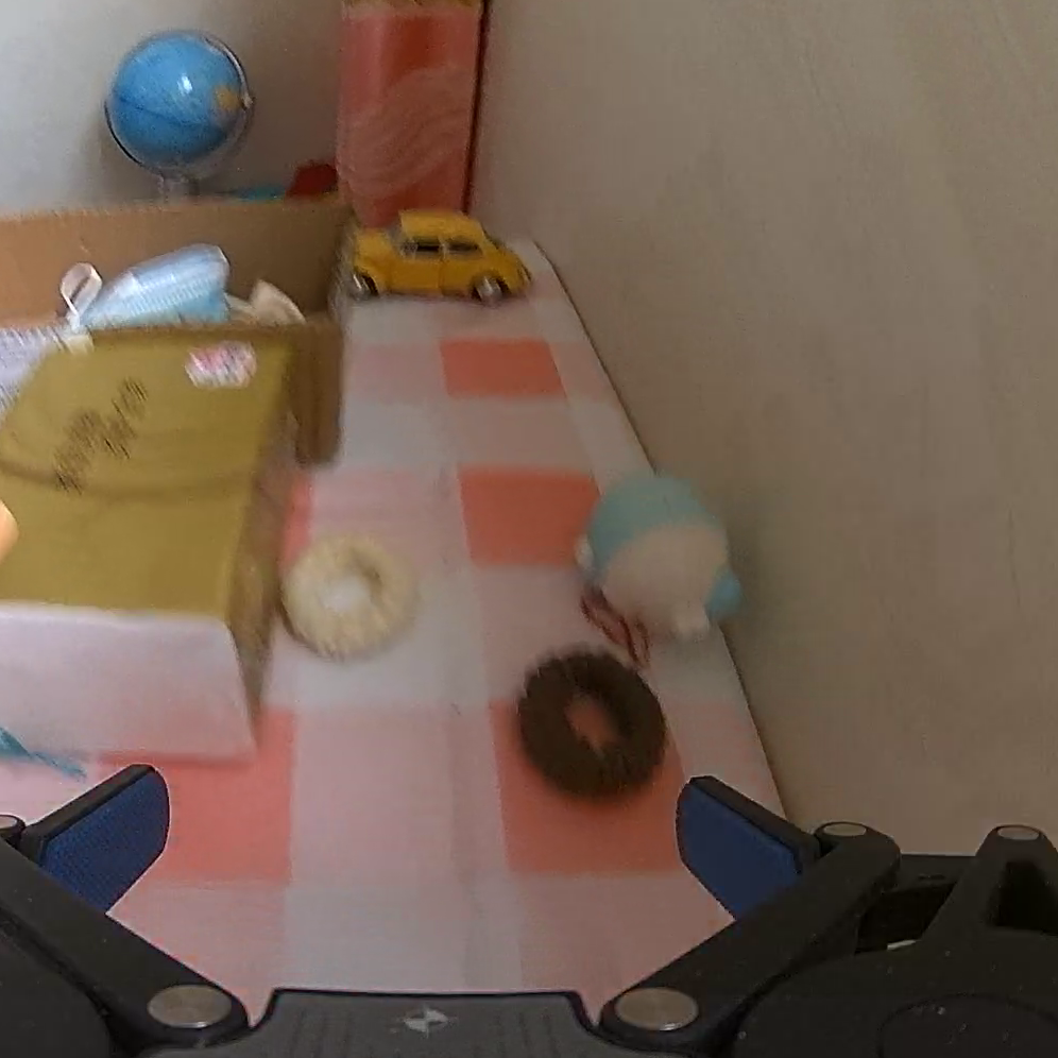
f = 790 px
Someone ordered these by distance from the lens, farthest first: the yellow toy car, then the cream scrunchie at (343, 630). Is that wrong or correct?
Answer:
correct
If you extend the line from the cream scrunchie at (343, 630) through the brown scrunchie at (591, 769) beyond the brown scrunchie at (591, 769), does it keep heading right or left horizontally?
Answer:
right
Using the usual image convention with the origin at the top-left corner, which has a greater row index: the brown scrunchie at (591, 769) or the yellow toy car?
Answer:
the brown scrunchie
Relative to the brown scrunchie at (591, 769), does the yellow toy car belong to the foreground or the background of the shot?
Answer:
the background
